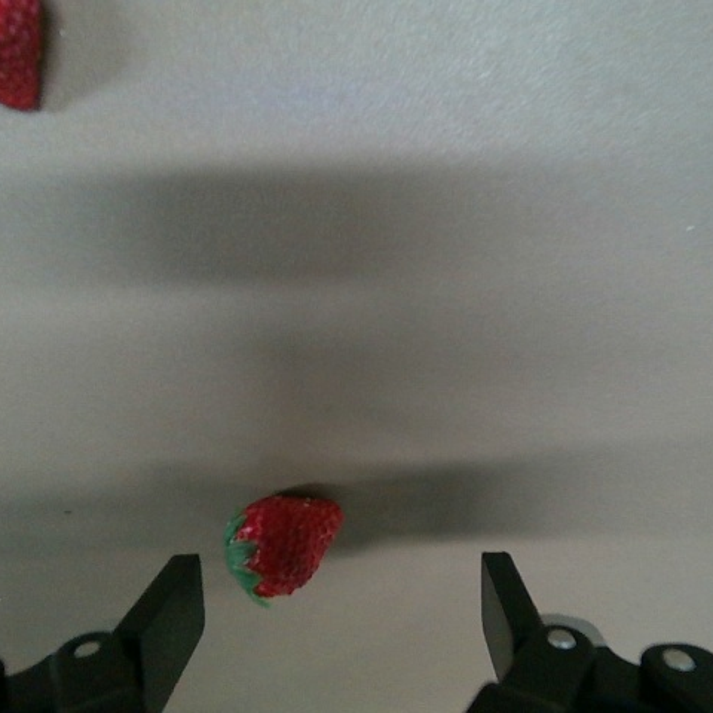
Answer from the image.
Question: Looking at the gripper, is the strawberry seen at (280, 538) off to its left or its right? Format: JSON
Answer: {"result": "left"}

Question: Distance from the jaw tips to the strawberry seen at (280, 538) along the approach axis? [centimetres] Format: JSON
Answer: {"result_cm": 1.4}

